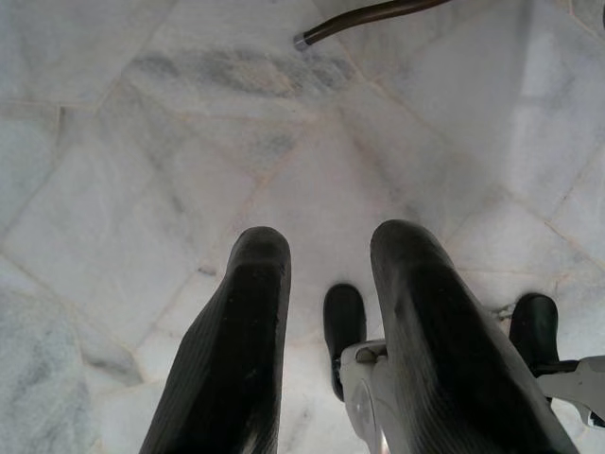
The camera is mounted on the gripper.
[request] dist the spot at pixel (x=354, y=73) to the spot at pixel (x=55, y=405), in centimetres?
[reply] Best guess: 77.2 centimetres.
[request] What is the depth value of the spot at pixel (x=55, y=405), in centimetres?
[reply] Roughly 67.3 centimetres.
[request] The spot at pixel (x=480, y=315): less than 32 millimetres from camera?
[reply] no
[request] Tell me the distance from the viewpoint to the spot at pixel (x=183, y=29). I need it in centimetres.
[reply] The depth is 66.5 centimetres.
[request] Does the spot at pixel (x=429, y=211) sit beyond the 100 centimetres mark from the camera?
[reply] no
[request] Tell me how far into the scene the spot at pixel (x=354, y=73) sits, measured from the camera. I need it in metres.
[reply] Roughly 0.652 metres from the viewpoint.
